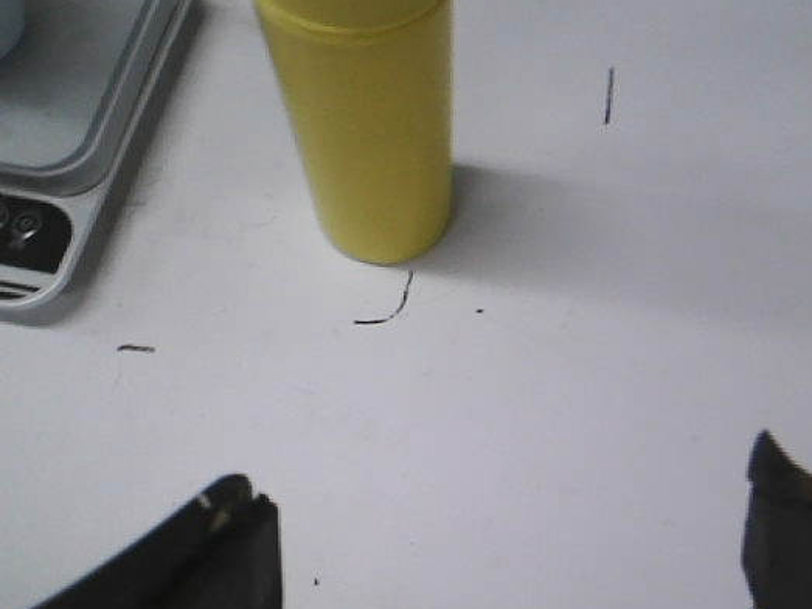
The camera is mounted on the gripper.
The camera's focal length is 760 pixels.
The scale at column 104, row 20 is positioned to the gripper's left.
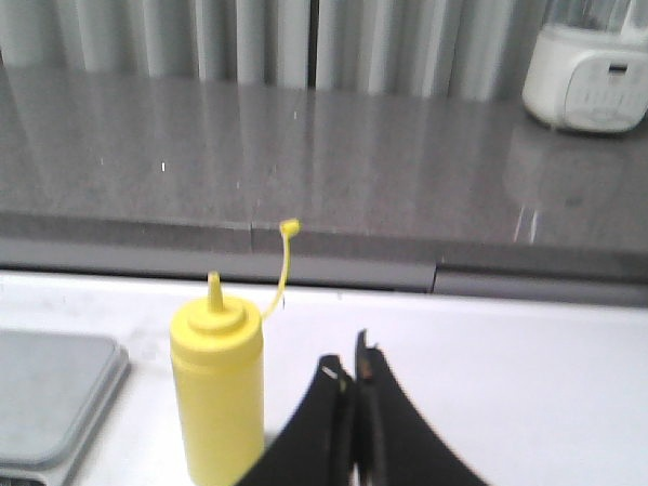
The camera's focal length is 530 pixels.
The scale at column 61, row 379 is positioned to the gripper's left.
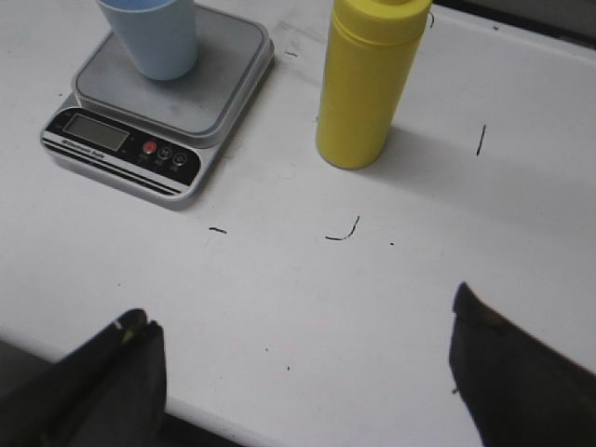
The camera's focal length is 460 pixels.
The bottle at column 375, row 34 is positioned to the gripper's right.
